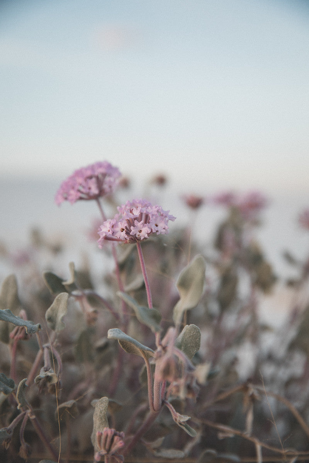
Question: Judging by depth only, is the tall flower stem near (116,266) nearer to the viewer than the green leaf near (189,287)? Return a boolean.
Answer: False

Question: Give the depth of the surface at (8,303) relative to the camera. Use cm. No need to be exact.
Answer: Roughly 40 centimeters from the viewpoint.

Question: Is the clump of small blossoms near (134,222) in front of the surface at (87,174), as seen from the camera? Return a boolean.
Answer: True

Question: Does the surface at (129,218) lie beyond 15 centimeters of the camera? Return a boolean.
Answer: True

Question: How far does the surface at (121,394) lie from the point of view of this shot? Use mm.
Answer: The camera is 475 millimeters from the surface at (121,394).

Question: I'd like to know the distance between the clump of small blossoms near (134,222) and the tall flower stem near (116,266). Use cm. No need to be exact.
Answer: approx 10 centimeters

